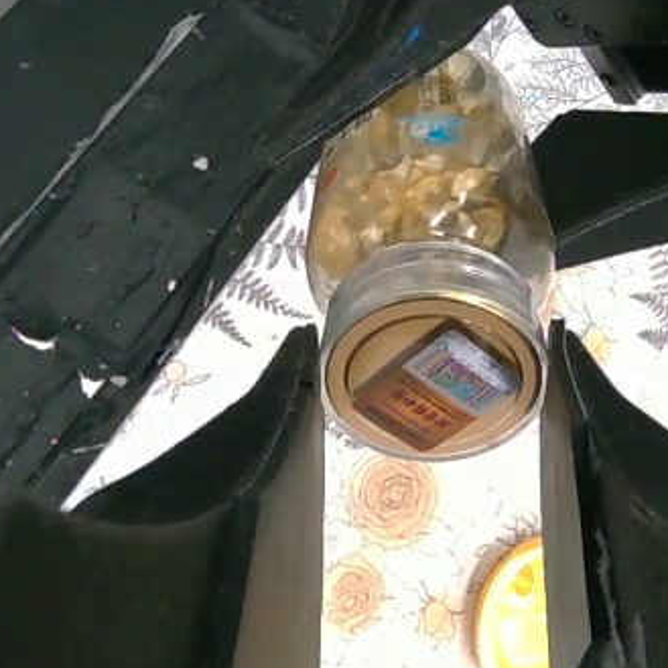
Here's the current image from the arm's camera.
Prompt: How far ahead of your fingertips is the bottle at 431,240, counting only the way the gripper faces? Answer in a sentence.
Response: In the gripper's forward direction, the gap from the tips to the bottle at 431,240 measures 7mm.

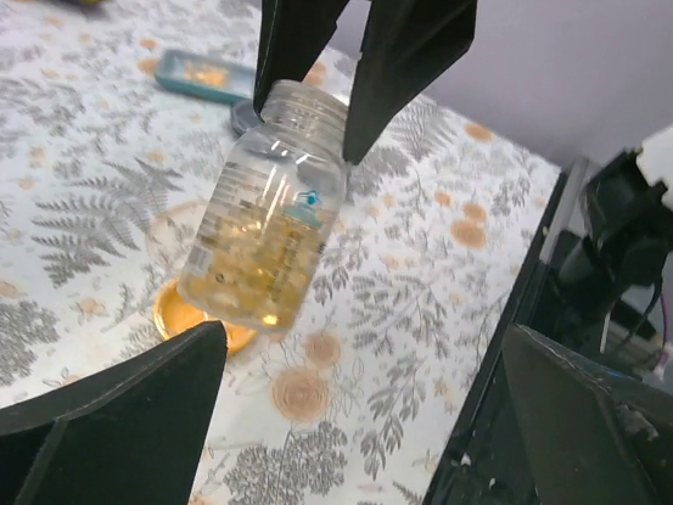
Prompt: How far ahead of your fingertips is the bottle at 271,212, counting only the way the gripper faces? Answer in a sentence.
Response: In the gripper's forward direction, the gap from the tips to the bottle at 271,212 measures 47mm.

